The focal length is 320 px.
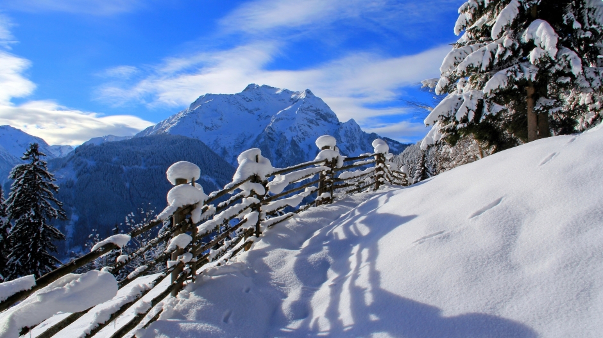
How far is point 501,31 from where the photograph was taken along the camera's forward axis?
8945 mm

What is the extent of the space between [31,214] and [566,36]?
23.6 meters

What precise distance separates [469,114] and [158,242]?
28.5 ft

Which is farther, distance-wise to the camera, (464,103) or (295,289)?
(464,103)

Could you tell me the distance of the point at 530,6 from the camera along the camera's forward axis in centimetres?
848

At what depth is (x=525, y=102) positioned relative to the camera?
1012 cm

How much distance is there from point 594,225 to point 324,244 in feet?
11.4

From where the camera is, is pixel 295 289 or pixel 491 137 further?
pixel 491 137

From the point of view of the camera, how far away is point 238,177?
214 inches

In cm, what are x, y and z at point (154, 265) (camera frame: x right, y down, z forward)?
(-174, 115, 378)

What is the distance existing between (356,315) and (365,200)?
5.36m

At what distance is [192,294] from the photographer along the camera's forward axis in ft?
13.2

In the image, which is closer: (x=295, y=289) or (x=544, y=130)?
(x=295, y=289)

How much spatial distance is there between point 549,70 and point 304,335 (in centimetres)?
919

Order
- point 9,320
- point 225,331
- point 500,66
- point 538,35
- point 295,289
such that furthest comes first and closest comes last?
point 500,66 > point 538,35 > point 295,289 > point 225,331 > point 9,320

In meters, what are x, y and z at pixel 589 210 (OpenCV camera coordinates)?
(2.87, 0.42, 3.17)

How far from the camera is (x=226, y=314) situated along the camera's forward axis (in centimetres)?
366

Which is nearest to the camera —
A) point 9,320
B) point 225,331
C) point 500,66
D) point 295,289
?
point 9,320

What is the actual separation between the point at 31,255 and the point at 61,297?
19332mm

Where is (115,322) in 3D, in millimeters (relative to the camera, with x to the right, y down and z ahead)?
(-2191, 1806, 3740)

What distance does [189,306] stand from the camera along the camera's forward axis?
3.75 meters

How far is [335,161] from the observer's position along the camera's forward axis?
27.6 feet

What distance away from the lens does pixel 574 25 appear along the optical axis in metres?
8.13
